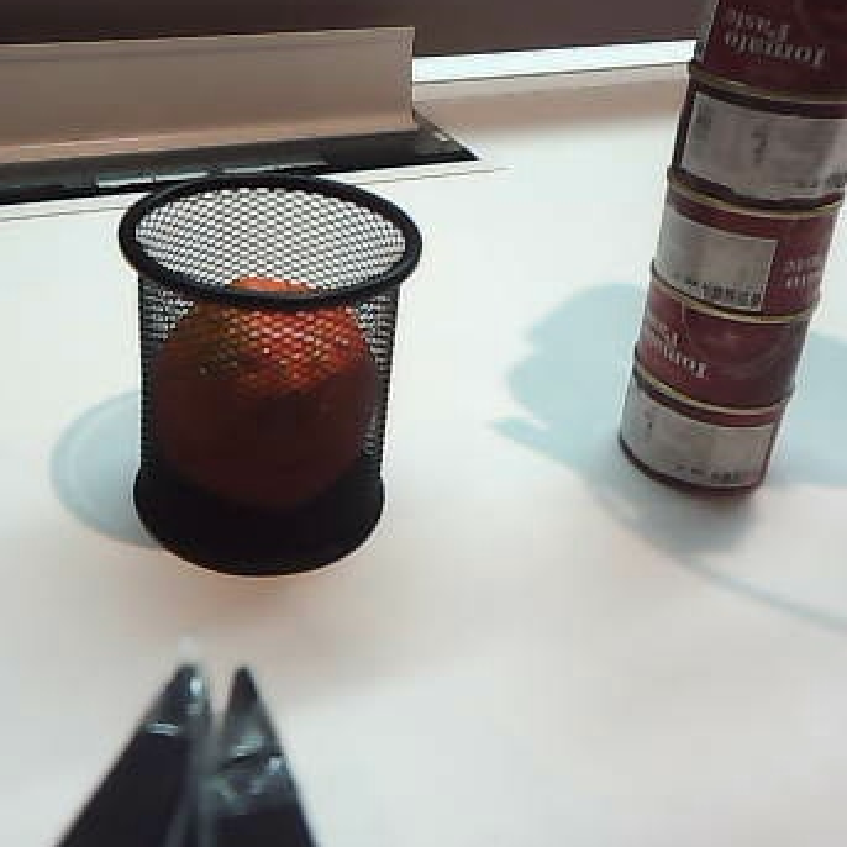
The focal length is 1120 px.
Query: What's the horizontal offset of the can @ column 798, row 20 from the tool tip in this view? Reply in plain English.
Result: Maybe 5.6 in to the right.
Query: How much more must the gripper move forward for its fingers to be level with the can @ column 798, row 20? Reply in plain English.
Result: Close to 9.7 in.
